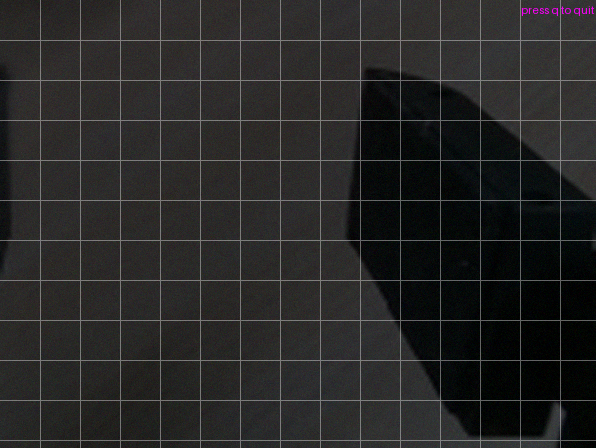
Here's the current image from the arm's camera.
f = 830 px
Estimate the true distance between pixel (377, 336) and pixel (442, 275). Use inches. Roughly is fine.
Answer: About 3 inches.
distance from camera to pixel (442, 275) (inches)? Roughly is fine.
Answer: That's 4 inches.
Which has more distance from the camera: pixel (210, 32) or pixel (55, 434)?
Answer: That would be pixel (210, 32).
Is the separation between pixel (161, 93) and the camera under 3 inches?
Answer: Nope
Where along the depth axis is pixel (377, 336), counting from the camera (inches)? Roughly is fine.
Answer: Estimated at 6 inches.
